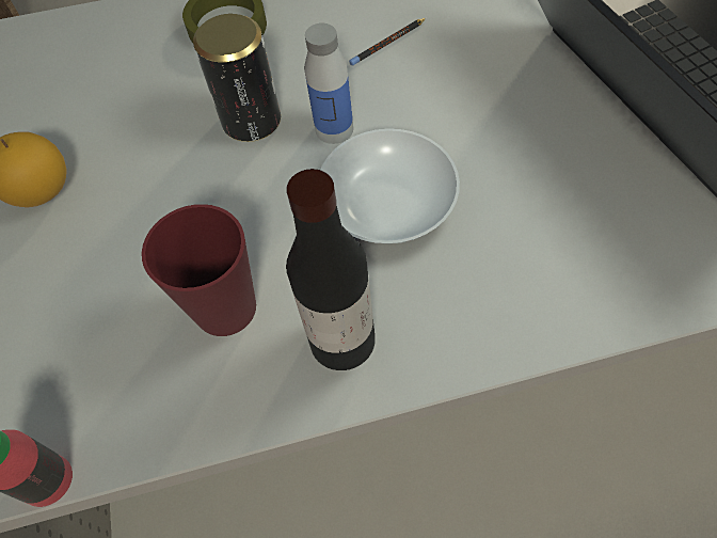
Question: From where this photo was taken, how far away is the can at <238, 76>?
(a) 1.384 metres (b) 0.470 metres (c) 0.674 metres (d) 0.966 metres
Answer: (c)

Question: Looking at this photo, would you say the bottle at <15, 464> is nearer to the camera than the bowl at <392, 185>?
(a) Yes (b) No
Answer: (a)

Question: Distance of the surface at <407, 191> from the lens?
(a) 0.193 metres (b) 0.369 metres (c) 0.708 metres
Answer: (c)

